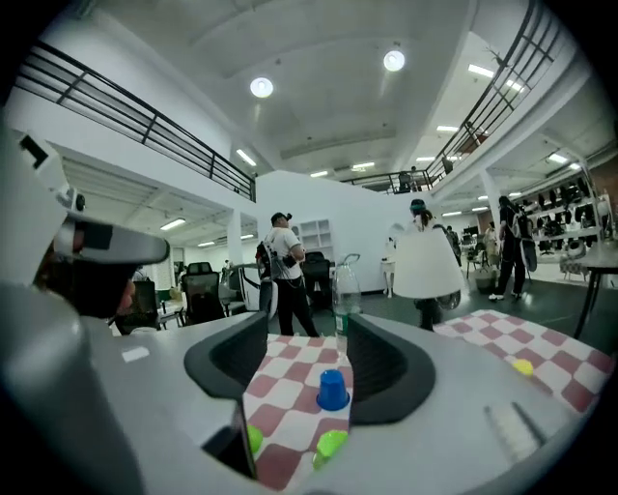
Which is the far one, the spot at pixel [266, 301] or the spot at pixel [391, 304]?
the spot at pixel [391, 304]
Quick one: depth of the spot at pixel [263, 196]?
about 353 cm
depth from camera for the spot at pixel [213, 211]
about 318 cm
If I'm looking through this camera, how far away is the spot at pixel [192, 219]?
about 341 cm
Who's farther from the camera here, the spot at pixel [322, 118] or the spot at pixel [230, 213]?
the spot at pixel [322, 118]
